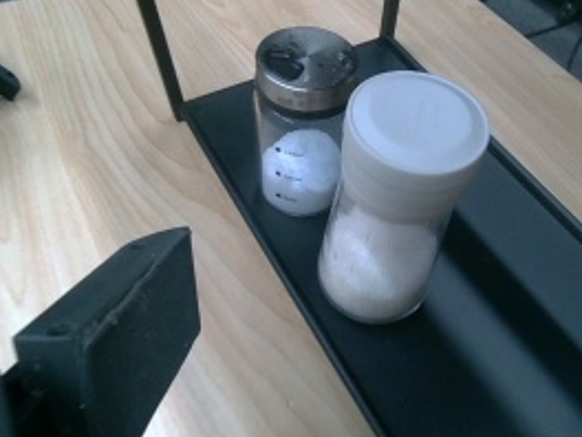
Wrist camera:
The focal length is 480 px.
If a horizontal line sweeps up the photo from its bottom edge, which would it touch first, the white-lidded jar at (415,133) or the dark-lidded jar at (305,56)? The white-lidded jar
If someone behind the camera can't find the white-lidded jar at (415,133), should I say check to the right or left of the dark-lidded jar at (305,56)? Right
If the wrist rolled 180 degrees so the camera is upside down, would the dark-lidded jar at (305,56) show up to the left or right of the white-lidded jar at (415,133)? Right
